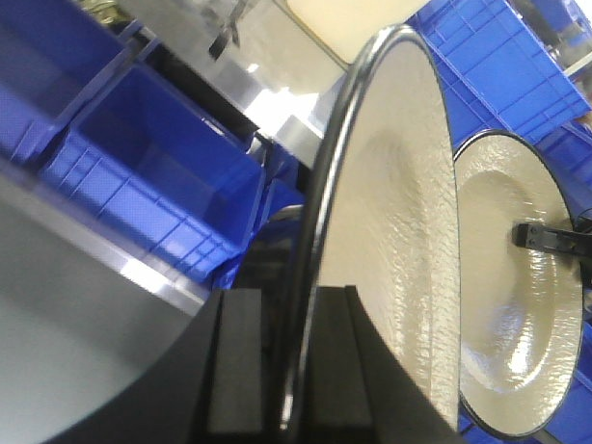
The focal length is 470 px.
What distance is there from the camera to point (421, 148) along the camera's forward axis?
0.694ft

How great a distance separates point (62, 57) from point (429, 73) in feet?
3.67

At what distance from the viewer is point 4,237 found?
3.906 feet

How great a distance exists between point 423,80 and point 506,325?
282 millimetres

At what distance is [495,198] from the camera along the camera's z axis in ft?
1.30

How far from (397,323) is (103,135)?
3.256 ft

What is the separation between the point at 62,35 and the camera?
3.444 feet

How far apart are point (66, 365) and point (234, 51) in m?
0.86

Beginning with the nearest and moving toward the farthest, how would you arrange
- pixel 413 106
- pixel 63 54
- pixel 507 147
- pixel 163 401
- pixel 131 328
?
pixel 163 401, pixel 413 106, pixel 507 147, pixel 63 54, pixel 131 328

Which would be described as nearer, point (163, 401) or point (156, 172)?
point (163, 401)

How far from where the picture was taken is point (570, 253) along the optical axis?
410mm

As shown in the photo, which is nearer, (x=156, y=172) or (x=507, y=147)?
(x=507, y=147)

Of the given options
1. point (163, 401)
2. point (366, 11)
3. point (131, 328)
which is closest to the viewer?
point (163, 401)

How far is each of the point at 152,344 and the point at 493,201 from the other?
1.14 m

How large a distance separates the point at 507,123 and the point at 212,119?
0.69 meters

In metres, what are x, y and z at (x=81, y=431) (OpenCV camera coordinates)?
(-0.029, 0.029, 0.066)

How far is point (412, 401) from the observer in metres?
0.08

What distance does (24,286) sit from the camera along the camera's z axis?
1163 millimetres

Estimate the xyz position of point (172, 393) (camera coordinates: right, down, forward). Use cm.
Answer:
(-2.0, 2.7, 7.6)

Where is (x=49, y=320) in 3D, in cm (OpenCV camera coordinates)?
(-59.9, 23.9, 116.3)

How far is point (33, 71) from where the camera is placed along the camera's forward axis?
104.2cm

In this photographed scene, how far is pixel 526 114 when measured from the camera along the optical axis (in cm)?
107.7

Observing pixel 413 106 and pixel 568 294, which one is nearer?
pixel 413 106
